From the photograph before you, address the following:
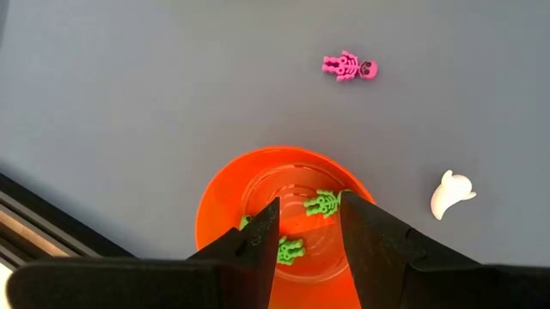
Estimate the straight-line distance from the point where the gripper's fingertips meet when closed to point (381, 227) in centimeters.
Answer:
4.0

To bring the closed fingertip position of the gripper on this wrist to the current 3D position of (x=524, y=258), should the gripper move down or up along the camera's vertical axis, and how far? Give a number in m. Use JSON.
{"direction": "down", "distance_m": 0.044}

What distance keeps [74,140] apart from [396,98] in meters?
0.28

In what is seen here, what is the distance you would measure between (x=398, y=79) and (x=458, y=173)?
7.1 cm

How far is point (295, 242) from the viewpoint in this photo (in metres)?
0.20

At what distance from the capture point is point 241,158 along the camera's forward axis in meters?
0.17

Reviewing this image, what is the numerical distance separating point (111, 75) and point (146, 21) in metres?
0.06

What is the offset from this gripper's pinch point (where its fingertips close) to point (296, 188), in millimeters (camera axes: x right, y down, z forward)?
(4, 3, 89)

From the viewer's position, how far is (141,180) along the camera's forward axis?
0.24 m

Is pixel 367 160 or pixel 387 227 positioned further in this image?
pixel 367 160

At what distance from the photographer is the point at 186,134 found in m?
0.22

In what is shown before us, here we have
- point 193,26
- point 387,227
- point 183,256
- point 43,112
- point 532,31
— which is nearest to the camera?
point 387,227

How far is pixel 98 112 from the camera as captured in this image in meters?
0.24

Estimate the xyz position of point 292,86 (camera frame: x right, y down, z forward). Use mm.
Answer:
(11, -50, 197)

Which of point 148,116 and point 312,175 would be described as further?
point 148,116

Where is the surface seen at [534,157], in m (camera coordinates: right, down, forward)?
(0.153, 0.000, 0.164)

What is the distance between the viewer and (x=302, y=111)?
0.20 metres

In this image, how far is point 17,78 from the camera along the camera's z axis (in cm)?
26.5

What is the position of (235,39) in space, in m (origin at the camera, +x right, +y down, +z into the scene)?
(-0.031, -0.087, 0.204)

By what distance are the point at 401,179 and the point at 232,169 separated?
0.11 metres

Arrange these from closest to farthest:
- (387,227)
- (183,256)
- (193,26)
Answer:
(387,227) < (193,26) < (183,256)

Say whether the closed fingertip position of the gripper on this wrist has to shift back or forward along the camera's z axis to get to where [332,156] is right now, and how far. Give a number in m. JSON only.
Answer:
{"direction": "forward", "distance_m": 0.086}

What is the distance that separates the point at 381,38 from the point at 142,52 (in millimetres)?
184

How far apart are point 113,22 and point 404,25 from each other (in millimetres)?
227

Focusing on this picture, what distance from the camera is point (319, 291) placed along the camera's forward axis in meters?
0.20

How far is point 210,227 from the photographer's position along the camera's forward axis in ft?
0.61
